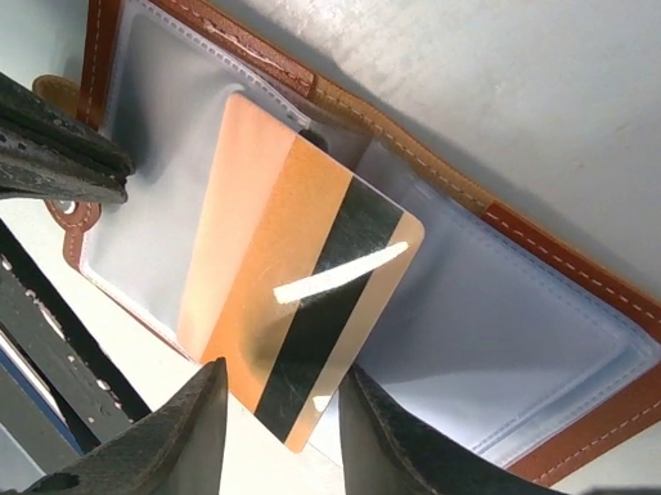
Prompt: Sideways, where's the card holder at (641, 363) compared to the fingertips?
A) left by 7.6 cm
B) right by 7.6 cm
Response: B) right by 7.6 cm

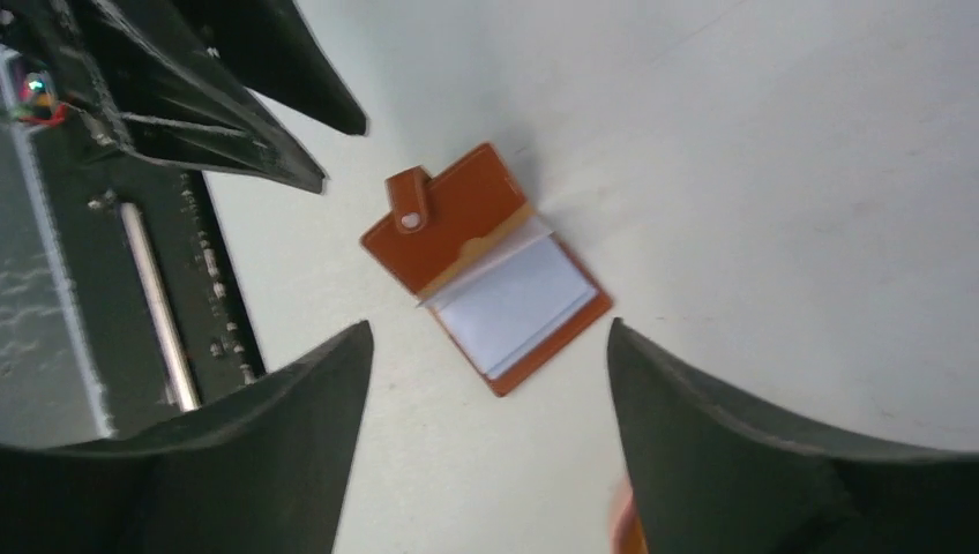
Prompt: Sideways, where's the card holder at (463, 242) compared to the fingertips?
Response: Left by 1.8 cm

